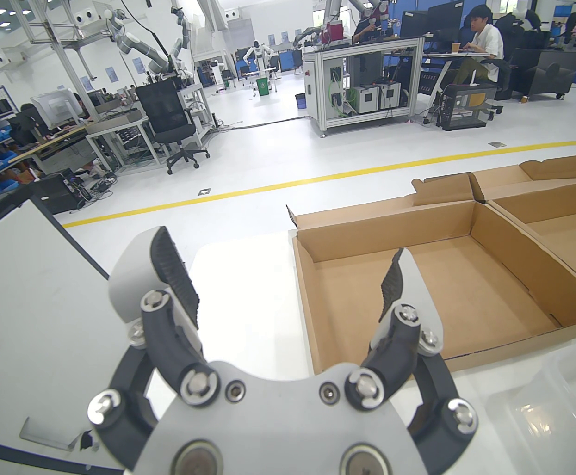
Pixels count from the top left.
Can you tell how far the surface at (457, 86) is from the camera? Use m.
2.20 metres.
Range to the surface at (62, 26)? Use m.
2.76 metres.
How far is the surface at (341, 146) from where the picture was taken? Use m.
2.55 metres.
